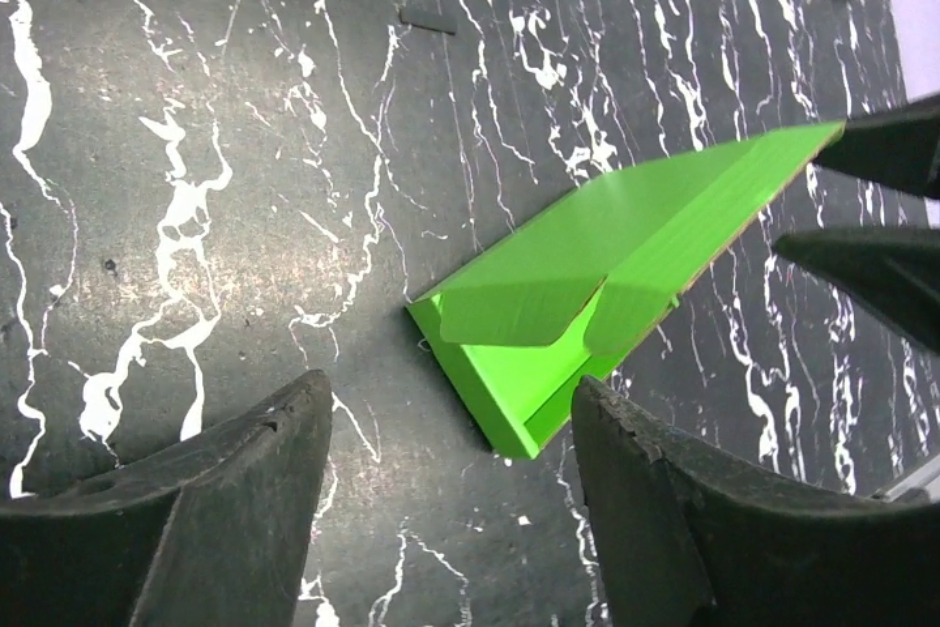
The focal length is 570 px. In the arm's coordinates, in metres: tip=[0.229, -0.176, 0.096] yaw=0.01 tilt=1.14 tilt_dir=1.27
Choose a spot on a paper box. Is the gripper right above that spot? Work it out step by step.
Paper box: at (535, 319)
Going straight down, the gripper lands at: (332, 394)
Gap right in the picture ≈ 0.036 m
Gap up in the picture ≈ 0.022 m
Picture right, in the arm's axes = (cos(yaw), sin(yaw)) = (cos(0.01), sin(0.01)) = (1.000, 0.010)
Picture up, in the arm's axes = (-sin(yaw), cos(yaw)) = (-0.010, 1.000)
Move = gap right × picture right + gap up × picture up = 0.036 × (1.000, 0.010) + 0.022 × (-0.010, 1.000) = (0.036, 0.022) m
Goal = tip + move = (0.229, -0.176) + (0.036, 0.022) = (0.265, -0.154) m
Length of the move = √(0.036² + 0.022²) = 0.042 m
Lined up (within 0.02 m)? 0.042 ≥ 0.02, so no
